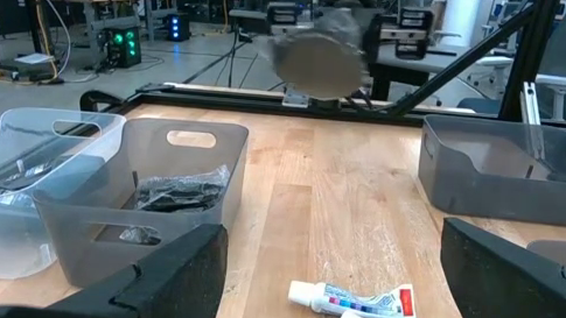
sensor-to-spot at pixel (181,259) distance: 0.078 metres
sensor-to-spot at pixel (98,63) distance: 3.631 metres
sensor-to-spot at pixel (6,58) distance: 3.646 metres
sensor-to-spot at pixel (514,259) distance: 0.075 metres
sensor-to-spot at pixel (388,255) distance: 0.374 metres
sensor-to-spot at pixel (364,127) distance: 0.731 metres
distance from camera to the spot at pixel (417,238): 0.403 metres
est. distance the spot at pixel (6,58) to the spot at pixel (388,255): 4.370 metres
